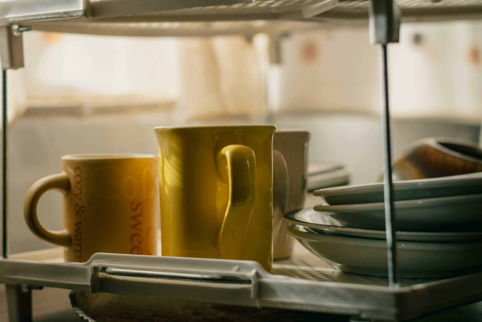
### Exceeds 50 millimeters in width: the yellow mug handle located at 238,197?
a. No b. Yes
a. No

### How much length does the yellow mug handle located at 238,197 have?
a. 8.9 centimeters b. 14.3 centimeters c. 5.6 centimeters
a. 8.9 centimeters

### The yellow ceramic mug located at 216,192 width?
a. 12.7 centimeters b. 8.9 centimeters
b. 8.9 centimeters

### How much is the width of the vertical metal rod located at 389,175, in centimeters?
0.5 centimeters

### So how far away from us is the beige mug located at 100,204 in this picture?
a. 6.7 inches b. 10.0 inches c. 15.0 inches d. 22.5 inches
d. 22.5 inches

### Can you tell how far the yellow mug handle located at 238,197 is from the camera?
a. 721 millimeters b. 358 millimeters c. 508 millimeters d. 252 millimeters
c. 508 millimeters

